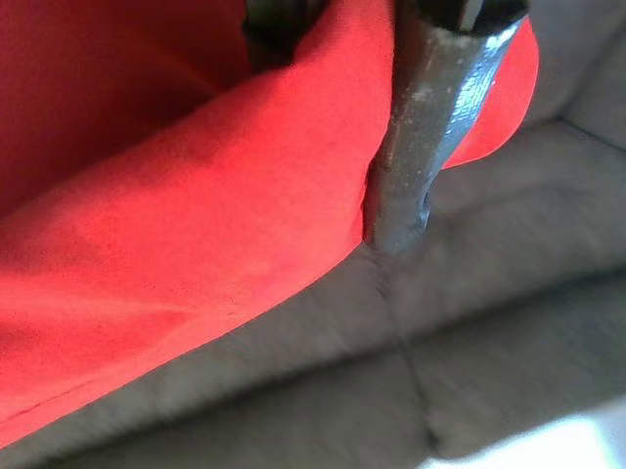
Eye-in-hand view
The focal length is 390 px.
quick check: the point at column 406, row 374 or the point at column 460, row 90 closer to cam?
point at column 460, row 90
Tell me: the point at column 212, row 334 or the point at column 398, row 353, which is nearer the camera?
point at column 212, row 334
Figure out whether the point at column 407, row 130 or the point at column 429, row 372 is nearer the camera.
point at column 407, row 130
What's the distance from my viewpoint to the point at column 300, row 134? In mm, please.
55
